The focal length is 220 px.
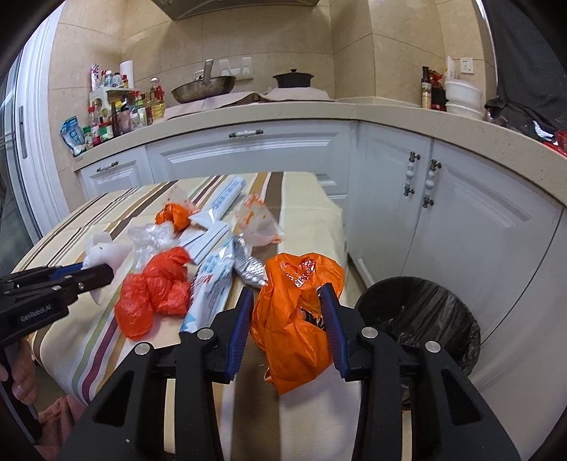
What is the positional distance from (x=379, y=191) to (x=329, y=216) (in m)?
0.46

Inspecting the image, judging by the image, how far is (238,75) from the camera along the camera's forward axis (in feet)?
3.06

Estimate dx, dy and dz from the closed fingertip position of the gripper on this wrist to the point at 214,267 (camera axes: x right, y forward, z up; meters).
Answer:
(-0.065, 0.056, 0.010)

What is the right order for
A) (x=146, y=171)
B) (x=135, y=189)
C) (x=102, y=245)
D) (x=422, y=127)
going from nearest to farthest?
1. (x=102, y=245)
2. (x=422, y=127)
3. (x=135, y=189)
4. (x=146, y=171)

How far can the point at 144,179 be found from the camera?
700 mm

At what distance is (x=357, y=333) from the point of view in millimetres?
78

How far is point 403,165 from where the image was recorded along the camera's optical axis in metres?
0.52

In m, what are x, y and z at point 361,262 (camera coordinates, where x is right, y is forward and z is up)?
(0.330, 0.909, -0.108)

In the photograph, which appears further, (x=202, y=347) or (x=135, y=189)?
(x=135, y=189)

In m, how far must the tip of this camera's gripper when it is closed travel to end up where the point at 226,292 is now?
0.08

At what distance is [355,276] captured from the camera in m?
1.02

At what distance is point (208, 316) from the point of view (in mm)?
150

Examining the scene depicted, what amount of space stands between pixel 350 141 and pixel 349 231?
415 mm

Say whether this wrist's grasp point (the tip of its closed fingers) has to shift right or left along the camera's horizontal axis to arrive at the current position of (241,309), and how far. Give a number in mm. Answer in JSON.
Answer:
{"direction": "left", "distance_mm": 22}

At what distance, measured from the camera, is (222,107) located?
2.141ft

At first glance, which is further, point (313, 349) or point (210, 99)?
point (210, 99)

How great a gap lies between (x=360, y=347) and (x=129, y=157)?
918 millimetres

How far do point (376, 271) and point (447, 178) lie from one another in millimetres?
487

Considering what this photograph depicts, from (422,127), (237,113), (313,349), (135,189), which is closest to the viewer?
(313,349)

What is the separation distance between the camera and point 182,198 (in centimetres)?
30.6

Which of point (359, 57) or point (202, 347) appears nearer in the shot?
point (202, 347)

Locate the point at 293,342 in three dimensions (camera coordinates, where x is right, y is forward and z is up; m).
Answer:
(0.003, 0.087, -0.045)

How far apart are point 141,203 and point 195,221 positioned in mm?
225

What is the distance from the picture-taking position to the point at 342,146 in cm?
76.5

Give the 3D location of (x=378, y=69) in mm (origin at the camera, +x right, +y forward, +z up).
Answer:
(384, 642, 703)

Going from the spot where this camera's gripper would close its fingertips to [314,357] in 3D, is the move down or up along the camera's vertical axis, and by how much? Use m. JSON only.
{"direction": "down", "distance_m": 0.017}

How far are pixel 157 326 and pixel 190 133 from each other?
0.70 metres
